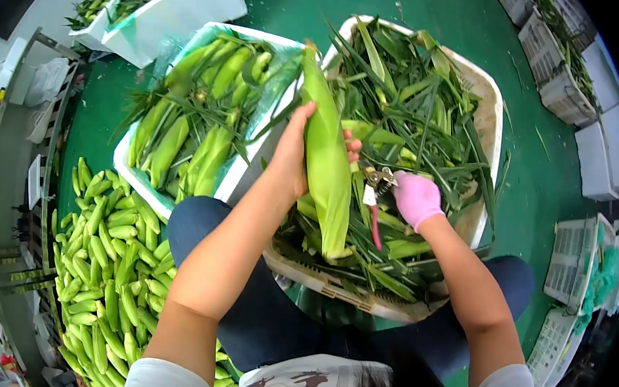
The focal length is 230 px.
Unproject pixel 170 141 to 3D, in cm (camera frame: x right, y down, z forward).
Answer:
(-38.4, -15.0, 54.5)

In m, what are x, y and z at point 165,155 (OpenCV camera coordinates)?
(-0.404, -0.111, 0.553)

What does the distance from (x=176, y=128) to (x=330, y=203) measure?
506 mm

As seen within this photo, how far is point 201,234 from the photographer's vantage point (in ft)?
1.028

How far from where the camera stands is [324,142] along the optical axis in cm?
29.3

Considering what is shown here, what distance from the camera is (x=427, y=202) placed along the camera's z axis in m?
0.369

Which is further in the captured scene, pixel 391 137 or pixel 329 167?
pixel 391 137

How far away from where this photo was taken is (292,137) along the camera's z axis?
11.55 inches

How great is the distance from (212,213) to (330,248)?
7.39 inches

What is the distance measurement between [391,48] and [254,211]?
517 mm

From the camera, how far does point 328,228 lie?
0.288 meters

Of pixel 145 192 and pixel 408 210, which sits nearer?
pixel 408 210

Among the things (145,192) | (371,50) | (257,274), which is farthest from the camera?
(145,192)

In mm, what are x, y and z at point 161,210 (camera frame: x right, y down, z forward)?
(-387, 42, 513)

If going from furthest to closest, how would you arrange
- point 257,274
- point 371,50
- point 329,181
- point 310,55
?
point 371,50, point 257,274, point 310,55, point 329,181

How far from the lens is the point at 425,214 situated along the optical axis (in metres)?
0.364

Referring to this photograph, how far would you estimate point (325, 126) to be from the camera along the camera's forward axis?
29.4cm

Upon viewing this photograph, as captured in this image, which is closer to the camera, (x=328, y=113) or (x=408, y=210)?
(x=328, y=113)

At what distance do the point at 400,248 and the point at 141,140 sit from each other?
30.59 inches

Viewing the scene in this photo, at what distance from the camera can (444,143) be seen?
50.5cm

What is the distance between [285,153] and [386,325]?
438 millimetres

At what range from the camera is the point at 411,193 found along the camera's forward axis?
390mm

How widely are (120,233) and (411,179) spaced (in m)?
1.068
